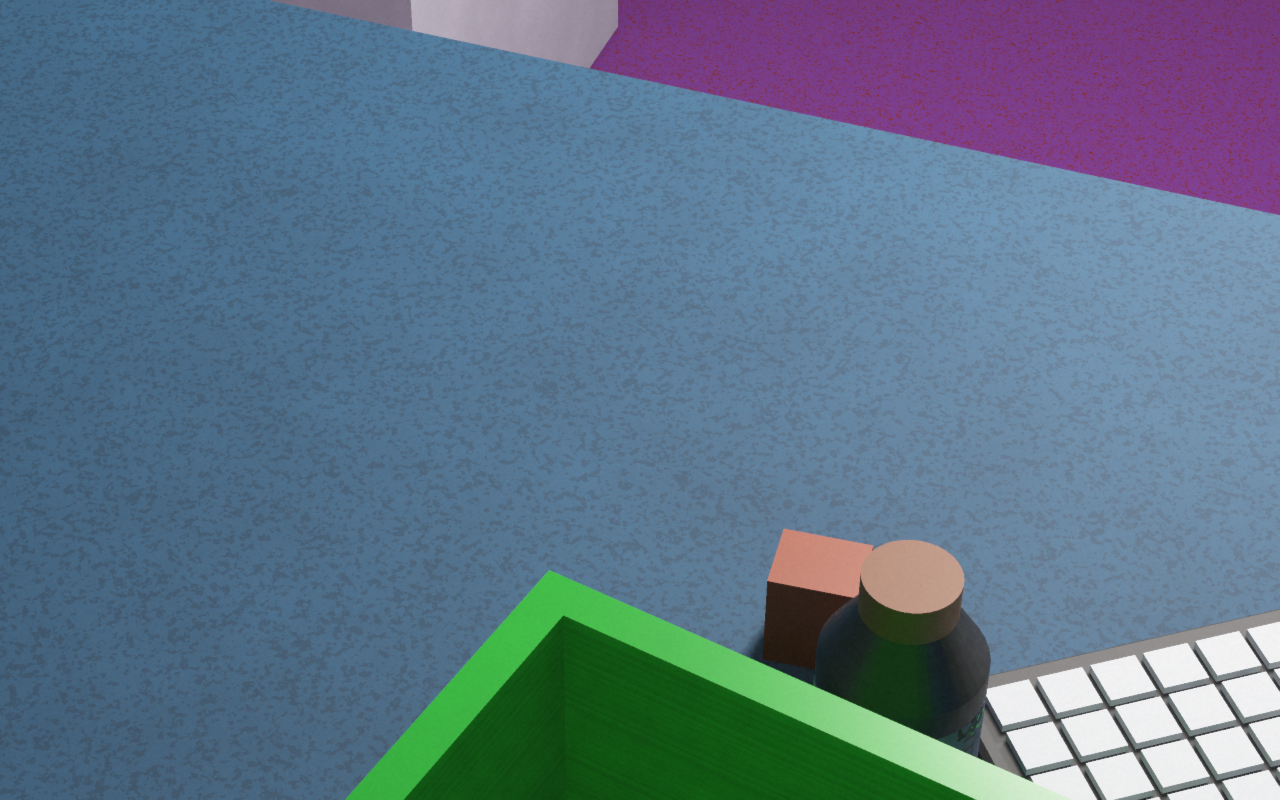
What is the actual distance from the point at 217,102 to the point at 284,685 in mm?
347

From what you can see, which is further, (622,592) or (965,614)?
(622,592)

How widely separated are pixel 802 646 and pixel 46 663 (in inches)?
9.99

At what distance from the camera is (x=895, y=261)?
1011 millimetres

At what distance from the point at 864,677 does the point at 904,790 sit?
136 mm

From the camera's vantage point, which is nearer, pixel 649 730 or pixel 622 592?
pixel 649 730

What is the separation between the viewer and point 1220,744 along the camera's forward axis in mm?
797

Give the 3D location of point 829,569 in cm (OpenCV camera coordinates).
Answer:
(6.2, 5.6, 82.6)

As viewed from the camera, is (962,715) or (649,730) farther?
(962,715)

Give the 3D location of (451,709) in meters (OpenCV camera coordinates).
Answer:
(-0.045, 0.074, 0.602)

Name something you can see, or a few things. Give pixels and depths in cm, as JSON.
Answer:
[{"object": "bottle", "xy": [909, 646], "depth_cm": 72.5}]

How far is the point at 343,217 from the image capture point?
103.0 centimetres

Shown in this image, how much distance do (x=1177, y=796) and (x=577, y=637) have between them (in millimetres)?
247

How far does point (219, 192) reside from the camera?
104.2 centimetres

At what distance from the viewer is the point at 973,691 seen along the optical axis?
2.411 ft

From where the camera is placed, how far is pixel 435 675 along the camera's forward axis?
83.9 centimetres

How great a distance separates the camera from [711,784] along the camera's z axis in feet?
2.08

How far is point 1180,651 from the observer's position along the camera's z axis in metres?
0.83
